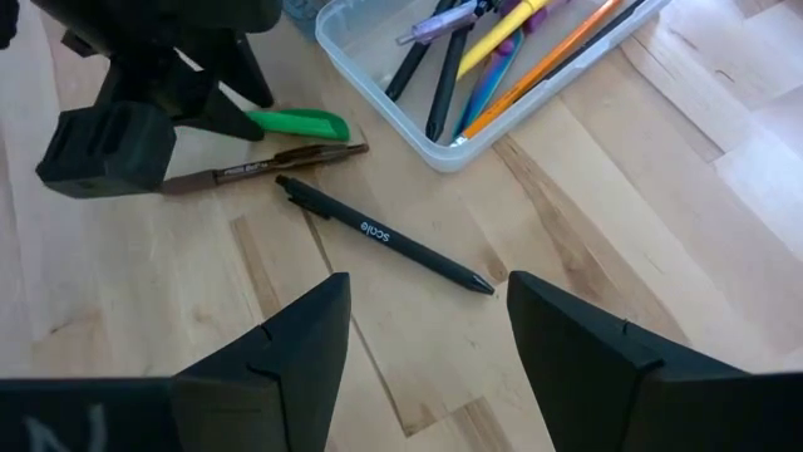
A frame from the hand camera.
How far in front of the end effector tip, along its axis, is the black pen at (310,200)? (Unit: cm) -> 13.8
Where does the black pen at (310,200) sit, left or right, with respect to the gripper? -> left
